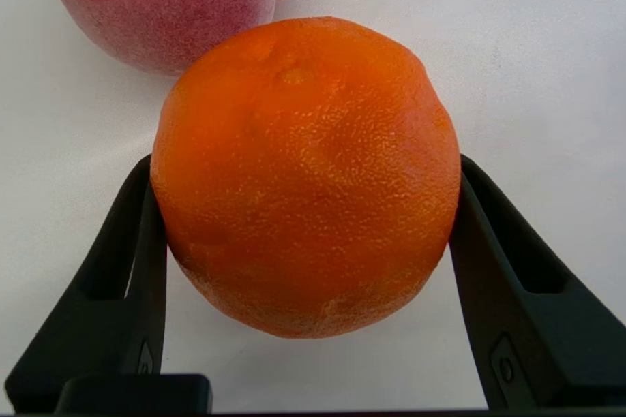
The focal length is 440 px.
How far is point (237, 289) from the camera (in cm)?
9.0
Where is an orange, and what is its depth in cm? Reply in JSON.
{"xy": [306, 159], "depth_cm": 7.8}
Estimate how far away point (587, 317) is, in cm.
7.3
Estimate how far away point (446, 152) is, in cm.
9.0
